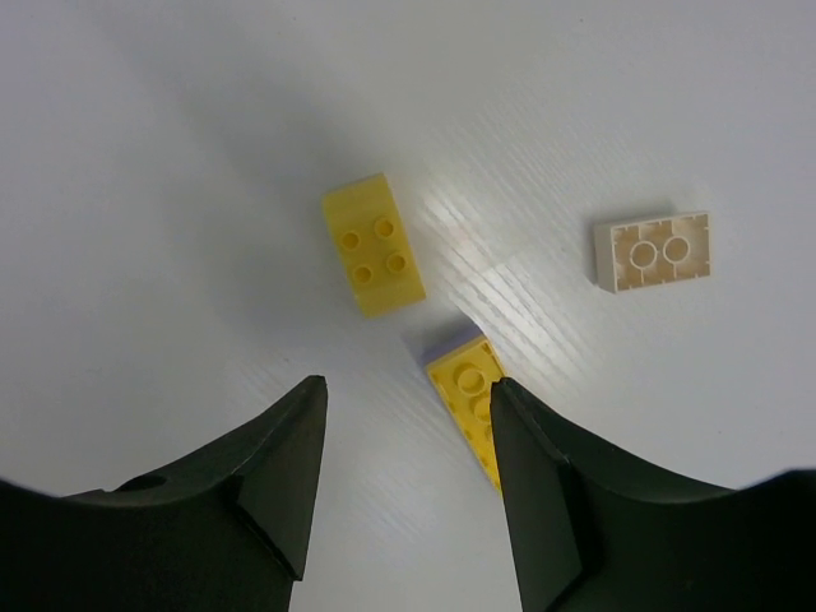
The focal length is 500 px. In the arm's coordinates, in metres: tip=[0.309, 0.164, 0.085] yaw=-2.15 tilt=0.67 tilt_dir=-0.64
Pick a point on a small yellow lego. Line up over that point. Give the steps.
Small yellow lego: pixel (361, 213)
Spot straight below the gripper: (401, 316)
Offset right in the picture ≈ -0.017 m
Offset up in the picture ≈ 0.050 m
Picture right, in the arm's axes = (cos(yaw), sin(yaw)) = (cos(-2.15), sin(-2.15)) = (-0.547, -0.837)
Picture up, in the arm's axes = (-sin(yaw), cos(yaw)) = (0.837, -0.547)
Move = offset right × picture right + offset up × picture up = -0.017 × (-0.547, -0.837) + 0.050 × (0.837, -0.547) = (0.051, -0.013) m
Target = tip + move = (0.309, 0.164) + (0.051, -0.013) = (0.360, 0.151) m
Distance to move = √(0.051² + (-0.013)²) = 0.053 m
Lined up already (within 0.02 m)? 0.053 ≥ 0.02, so no
